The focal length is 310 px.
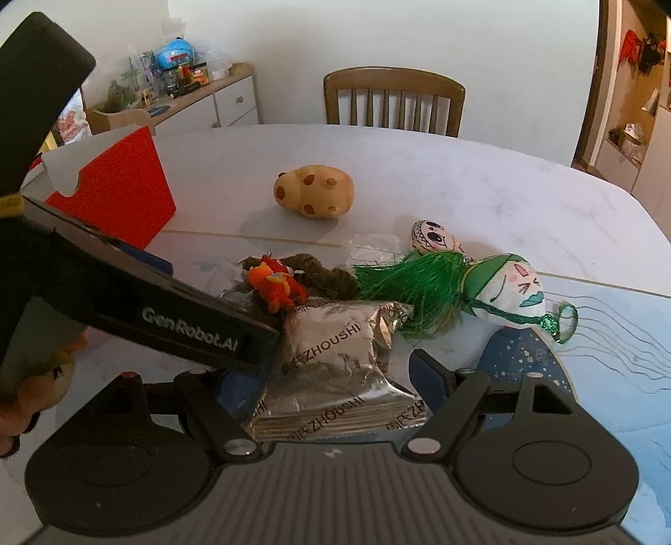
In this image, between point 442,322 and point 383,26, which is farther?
point 383,26

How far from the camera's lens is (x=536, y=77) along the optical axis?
29.74 inches

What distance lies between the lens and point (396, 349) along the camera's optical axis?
0.19 metres

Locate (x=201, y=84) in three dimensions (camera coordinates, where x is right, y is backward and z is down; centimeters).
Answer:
(-42.4, -80.7, -62.9)

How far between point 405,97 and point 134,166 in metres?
0.91

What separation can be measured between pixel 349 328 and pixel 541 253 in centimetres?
21.3

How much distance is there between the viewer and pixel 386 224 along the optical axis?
0.924 ft

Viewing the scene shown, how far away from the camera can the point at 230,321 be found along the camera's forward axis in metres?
0.11

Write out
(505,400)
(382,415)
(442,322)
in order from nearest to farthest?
(505,400) < (382,415) < (442,322)

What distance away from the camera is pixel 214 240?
0.28m

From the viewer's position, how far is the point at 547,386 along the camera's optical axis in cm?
7.2

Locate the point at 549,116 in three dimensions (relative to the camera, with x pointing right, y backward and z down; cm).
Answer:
(80.3, -84.1, -60.5)

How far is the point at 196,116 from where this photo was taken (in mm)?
716

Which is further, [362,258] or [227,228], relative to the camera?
[227,228]

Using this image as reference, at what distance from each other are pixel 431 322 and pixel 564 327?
4.57 inches

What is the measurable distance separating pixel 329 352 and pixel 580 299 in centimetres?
22.3

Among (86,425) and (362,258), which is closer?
(86,425)

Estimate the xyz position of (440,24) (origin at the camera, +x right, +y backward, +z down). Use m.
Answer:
(0.354, -0.729, -0.836)

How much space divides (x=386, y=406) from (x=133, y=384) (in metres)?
0.11

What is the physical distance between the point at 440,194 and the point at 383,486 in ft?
1.04

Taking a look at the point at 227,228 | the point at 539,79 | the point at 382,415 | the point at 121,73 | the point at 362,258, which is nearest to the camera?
the point at 382,415

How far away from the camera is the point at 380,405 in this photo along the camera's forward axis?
14.4 centimetres

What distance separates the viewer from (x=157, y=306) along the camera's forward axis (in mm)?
87
